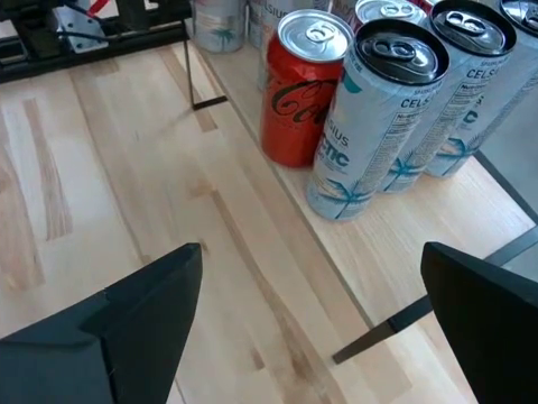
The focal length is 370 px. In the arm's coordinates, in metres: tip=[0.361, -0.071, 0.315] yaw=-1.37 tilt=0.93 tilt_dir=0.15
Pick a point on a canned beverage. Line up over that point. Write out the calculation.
Canned beverage: at (396, 60)
Going straight down, the gripper lands at: (272, 383)
Error right in the picture ~ 0.049 m
Error up in the picture ~ 0.127 m
Picture right, in the arm's axes = (cos(yaw), sin(yaw)) = (cos(-1.37), sin(-1.37)) = (0.199, -0.980)
Picture up, in the arm's axes = (-sin(yaw), cos(yaw)) = (0.980, 0.199)
Move = error right * picture right + error up * picture up = 0.049 * (0.199, -0.980) + 0.127 * (0.980, 0.199) = (0.134, -0.023) m
Goal = tip + move = (0.361, -0.071) + (0.134, -0.023) = (0.495, -0.094) m
Distance to move = sqrt(0.134**2 + (-0.023)**2) = 0.136 m
Lined up to begin with (within 0.02 m)? 0.136 >= 0.02, so no
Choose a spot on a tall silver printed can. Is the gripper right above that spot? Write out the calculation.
Tall silver printed can: at (222, 35)
Going straight down, the gripper lands at: (272, 383)
Error right in the picture ~ -0.069 m
Error up in the picture ~ 0.302 m
Picture right, in the arm's axes = (cos(yaw), sin(yaw)) = (cos(-1.37), sin(-1.37)) = (0.199, -0.980)
Picture up, in the arm's axes = (-sin(yaw), cos(yaw)) = (0.980, 0.199)
Move = error right * picture right + error up * picture up = -0.069 * (0.199, -0.980) + 0.302 * (0.980, 0.199) = (0.282, 0.128) m
Goal = tip + move = (0.361, -0.071) + (0.282, 0.128) = (0.643, 0.057) m
Distance to move = sqrt(0.282**2 + 0.128**2) = 0.310 m
Lined up (within 0.02 m)? 0.310 >= 0.02, so no
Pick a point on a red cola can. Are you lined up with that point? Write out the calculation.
Red cola can: at (312, 40)
Going straight down, the gripper lands at: (272, 383)
Error right in the picture ~ 0.009 m
Error up in the picture ~ 0.179 m
Picture right, in the arm's axes = (cos(yaw), sin(yaw)) = (cos(-1.37), sin(-1.37)) = (0.199, -0.980)
Picture up, in the arm's axes = (-sin(yaw), cos(yaw)) = (0.980, 0.199)
Move = error right * picture right + error up * picture up = 0.009 * (0.199, -0.980) + 0.179 * (0.980, 0.199) = (0.177, 0.027) m
Goal = tip + move = (0.361, -0.071) + (0.177, 0.027) = (0.538, -0.044) m
Distance to move = sqrt(0.177**2 + 0.027**2) = 0.179 m
Lined up (within 0.02 m)? 0.179 >= 0.02, so no
